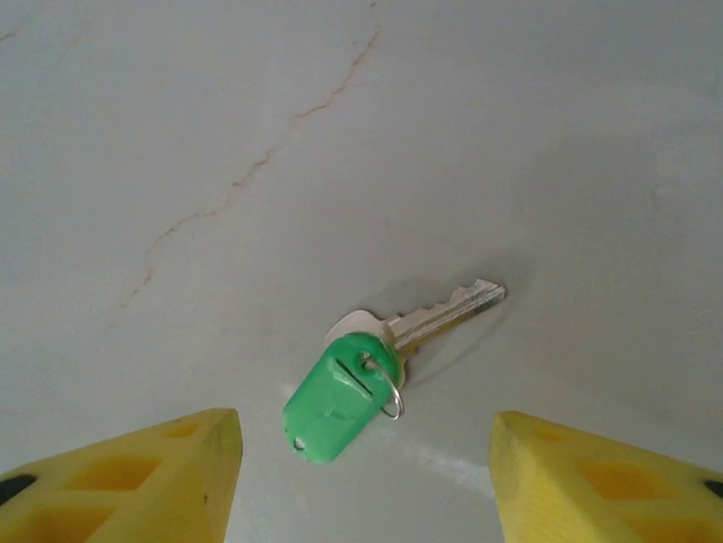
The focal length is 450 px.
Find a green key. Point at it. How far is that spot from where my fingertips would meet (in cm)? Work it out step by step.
Where the fingertips would meet: at (365, 430), depth ≈ 9.4 cm
Green key: at (355, 376), depth ≈ 12.2 cm
Ahead = object depth - fingertip depth = 12.2 - 9.4 = 2.8 cm
Right of the fingertips ≈ -0.2 cm
Down from the fingertips ≈ -0.5 cm
Total distance = √(ahead² + right² + down²) = √(2.8² + (-0.2)² + (-0.5)²) = 2.9 cm
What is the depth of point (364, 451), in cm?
13.2
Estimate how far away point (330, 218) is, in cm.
12.5
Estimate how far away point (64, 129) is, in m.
0.16
